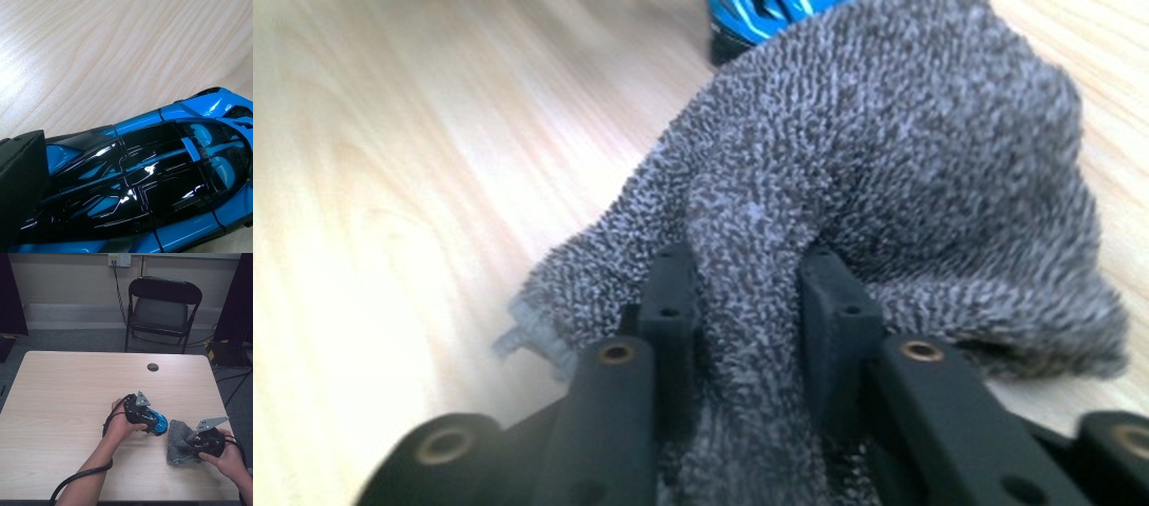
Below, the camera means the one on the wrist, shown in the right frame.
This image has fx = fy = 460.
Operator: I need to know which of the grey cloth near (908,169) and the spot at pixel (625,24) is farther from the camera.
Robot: The spot at pixel (625,24) is the more distant one.
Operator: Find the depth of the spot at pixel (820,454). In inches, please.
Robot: Depth: 3.0 inches.
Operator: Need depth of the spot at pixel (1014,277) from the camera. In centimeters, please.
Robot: That's 9.2 centimeters.
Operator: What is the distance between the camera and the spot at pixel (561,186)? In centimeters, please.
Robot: Roughly 15.2 centimeters from the viewpoint.
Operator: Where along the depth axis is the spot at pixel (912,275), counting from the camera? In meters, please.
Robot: Somewhere near 0.094 meters.
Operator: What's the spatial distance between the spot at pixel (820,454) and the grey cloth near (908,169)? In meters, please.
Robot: Looks like 0.054 meters.
